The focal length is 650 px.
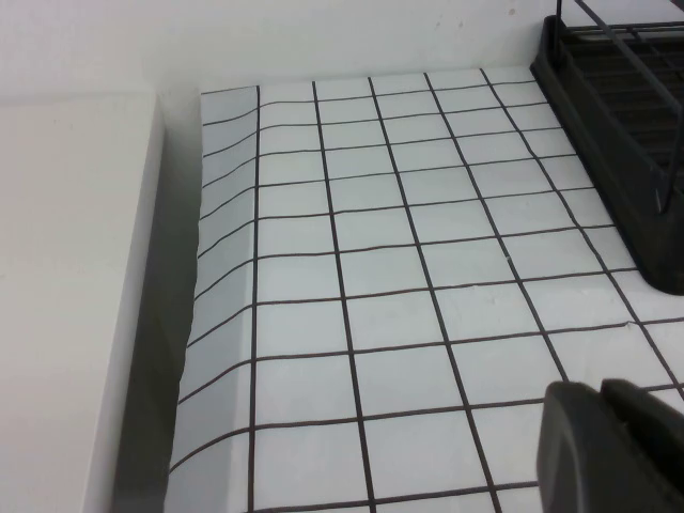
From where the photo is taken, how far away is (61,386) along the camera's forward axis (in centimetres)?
29.7

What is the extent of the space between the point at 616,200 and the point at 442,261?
4.43 inches

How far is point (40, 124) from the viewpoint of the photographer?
0.485 m

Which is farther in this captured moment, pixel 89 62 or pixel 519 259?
pixel 89 62

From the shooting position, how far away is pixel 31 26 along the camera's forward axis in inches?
18.83

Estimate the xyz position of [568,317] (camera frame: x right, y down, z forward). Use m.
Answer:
(0.110, 0.027, 0.323)

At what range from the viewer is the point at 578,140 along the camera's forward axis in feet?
1.419

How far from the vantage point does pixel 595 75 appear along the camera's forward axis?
0.484 m

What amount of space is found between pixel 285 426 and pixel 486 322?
11.2cm

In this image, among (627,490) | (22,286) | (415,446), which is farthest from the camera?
(22,286)

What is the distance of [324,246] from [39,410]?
0.164 metres

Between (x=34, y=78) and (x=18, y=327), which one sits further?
(x=34, y=78)

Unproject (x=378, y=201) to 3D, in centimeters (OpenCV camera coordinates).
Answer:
(2.1, -3.8, 39.8)

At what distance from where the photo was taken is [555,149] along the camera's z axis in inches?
17.28

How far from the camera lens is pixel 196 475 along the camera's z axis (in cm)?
26.6

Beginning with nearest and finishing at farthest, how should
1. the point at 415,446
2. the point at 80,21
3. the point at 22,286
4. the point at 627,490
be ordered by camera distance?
the point at 627,490 → the point at 415,446 → the point at 22,286 → the point at 80,21

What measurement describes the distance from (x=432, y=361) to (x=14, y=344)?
0.660 ft

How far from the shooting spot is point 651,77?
346 millimetres

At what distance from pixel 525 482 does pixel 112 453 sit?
0.567 feet

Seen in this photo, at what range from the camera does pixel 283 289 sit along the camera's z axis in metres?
0.342

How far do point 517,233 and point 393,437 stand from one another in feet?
0.510

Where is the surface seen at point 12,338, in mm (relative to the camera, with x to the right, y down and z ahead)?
(-162, 37, 320)
